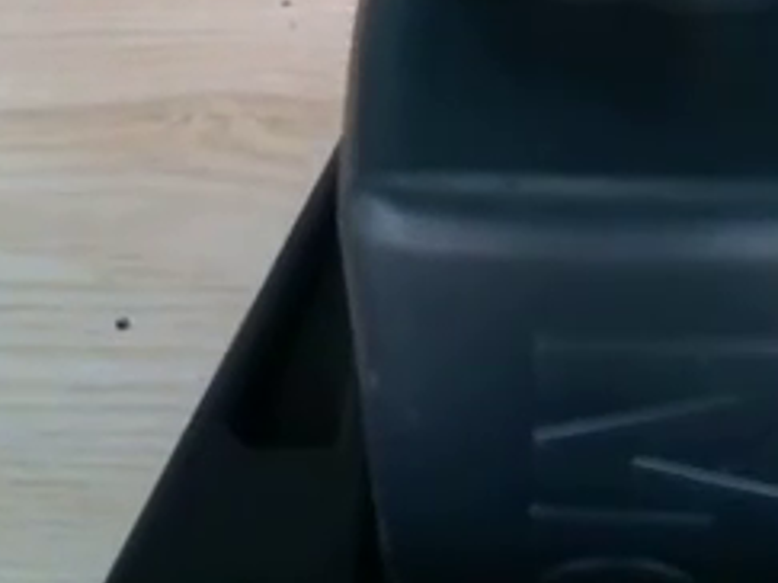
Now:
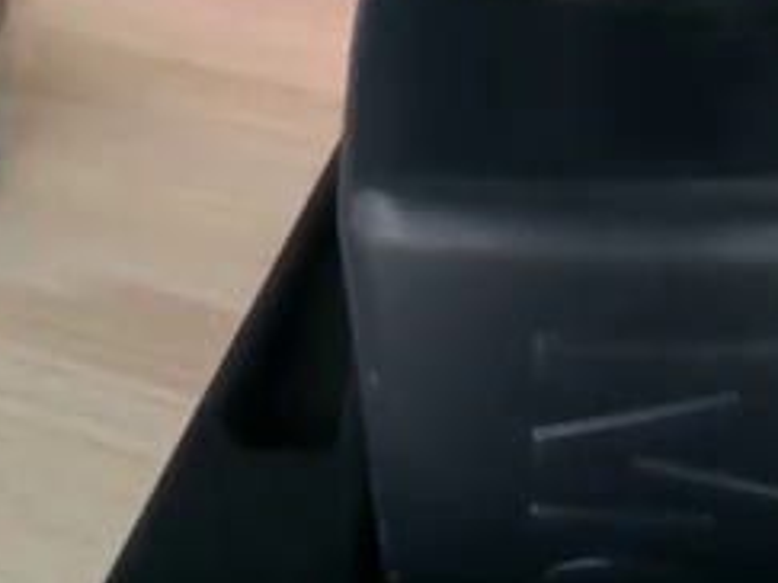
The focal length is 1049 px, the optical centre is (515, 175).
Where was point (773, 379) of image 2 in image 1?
on the gripper
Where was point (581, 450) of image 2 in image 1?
on the gripper
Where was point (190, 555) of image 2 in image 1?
on the gripper
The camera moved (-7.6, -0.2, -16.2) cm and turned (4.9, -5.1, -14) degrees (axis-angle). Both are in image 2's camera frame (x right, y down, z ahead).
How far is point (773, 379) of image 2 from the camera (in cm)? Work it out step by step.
Same point in image 1: it moves with the camera, so can't triangulate
Depth by eye ~ 6.1 cm
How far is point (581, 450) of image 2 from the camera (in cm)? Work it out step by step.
Same point in image 1: it moves with the camera, so can't triangulate
Depth by eye ~ 6.4 cm
